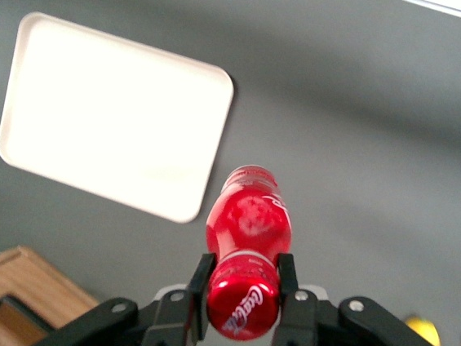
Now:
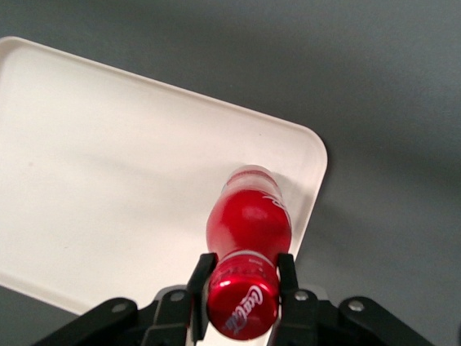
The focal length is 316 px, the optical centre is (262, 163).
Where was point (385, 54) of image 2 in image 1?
[271, 27]
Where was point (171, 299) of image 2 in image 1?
on the gripper
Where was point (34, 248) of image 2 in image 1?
[53, 155]
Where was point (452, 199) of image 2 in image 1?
[312, 118]
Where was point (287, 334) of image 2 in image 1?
on the gripper
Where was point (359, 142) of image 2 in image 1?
[255, 83]
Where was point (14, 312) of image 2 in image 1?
[41, 197]
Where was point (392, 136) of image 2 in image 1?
[276, 79]
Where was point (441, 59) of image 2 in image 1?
[305, 30]
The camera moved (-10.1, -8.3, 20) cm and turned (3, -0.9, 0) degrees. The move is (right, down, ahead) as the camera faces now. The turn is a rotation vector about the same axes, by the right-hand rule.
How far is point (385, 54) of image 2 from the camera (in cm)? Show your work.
Match in image 1: (271, 27)
Lens distortion: small
With the camera's turn undone = (271, 27) rotated by (-3, 0.9, 0) degrees = (276, 46)
Parallax in x = 276 - 385 = -109 px
Pixels from centre = 276 - 262 = 14 px
Depth = (focal length · move right - pixels from centre · move ahead) / parallax = (316 · (-10.1) - 14 · 20) / (-109) = (-3191.6 - 280) / (-109) = -3471.6 / (-109) = 31.8 cm
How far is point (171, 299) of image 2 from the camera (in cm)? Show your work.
Match in image 1: it moves with the camera, so can't triangulate
Estimated depth ≈ 10.7 cm
